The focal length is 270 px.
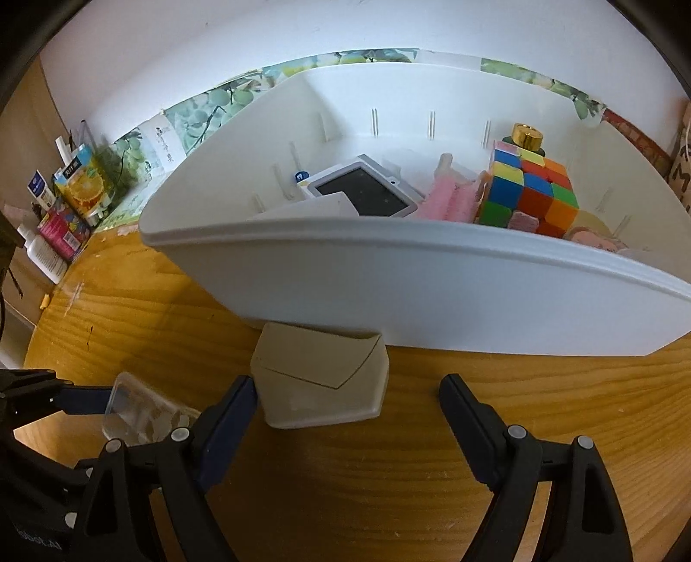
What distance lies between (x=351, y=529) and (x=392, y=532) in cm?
1.9

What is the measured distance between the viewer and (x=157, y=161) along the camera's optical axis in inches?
11.22

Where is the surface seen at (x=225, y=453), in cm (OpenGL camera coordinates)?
(-4.3, -5.1, -7.4)

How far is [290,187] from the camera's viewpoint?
200 millimetres

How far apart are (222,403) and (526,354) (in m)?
0.15

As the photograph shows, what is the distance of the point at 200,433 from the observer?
0.07 meters

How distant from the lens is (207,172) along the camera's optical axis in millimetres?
109

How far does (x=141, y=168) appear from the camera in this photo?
0.29 m

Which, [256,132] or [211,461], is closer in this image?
[211,461]

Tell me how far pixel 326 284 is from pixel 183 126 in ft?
1.14

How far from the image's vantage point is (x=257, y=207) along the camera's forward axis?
158mm

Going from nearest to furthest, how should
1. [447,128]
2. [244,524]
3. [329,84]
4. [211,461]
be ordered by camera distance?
1. [211,461]
2. [244,524]
3. [329,84]
4. [447,128]

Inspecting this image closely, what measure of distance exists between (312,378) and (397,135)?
0.843ft

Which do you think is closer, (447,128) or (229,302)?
(229,302)

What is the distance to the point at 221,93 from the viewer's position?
0.663ft

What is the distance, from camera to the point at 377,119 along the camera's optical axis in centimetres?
22.7

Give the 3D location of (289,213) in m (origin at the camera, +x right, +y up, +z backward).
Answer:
(-0.028, 0.043, -0.116)

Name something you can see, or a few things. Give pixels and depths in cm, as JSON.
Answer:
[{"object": "white bin", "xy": [414, 298], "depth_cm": 8.2}]
